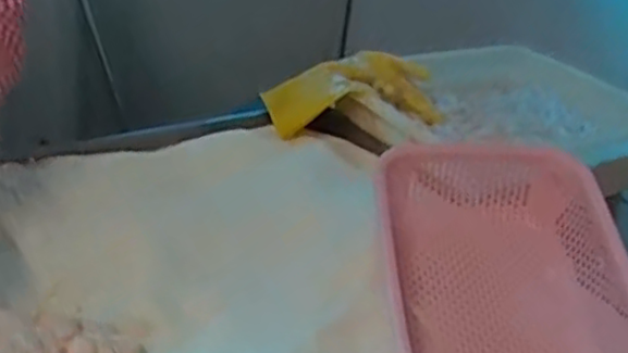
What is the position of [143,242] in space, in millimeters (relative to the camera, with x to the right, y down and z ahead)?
(-205, 80, 927)

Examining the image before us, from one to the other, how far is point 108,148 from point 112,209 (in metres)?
0.18

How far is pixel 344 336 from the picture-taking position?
0.79m

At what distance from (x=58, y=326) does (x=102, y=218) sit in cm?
27.5

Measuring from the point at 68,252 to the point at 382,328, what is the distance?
37.6 cm

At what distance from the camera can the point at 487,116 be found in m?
1.52

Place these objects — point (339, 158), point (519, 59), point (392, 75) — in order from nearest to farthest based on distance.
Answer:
1. point (339, 158)
2. point (392, 75)
3. point (519, 59)

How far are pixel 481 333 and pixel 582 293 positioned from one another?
121 mm

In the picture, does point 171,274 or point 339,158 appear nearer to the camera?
point 171,274

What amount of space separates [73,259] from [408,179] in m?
0.40

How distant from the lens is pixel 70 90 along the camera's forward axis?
1.92 metres

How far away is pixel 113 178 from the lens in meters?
1.05

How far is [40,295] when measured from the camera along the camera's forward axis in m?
0.82

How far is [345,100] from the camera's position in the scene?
1.26m

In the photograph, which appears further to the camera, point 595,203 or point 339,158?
point 339,158

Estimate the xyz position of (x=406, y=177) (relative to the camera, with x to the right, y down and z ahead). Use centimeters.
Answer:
(11.0, 0.1, 90.8)

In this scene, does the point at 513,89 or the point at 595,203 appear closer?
the point at 595,203

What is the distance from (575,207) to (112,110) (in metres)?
1.53

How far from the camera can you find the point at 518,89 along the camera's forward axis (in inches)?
58.18

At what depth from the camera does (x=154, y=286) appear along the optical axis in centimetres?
84.8

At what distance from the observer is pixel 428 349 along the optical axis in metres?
0.82

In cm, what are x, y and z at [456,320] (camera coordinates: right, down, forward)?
(16.1, 16.4, 86.4)

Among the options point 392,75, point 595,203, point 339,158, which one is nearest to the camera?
point 595,203
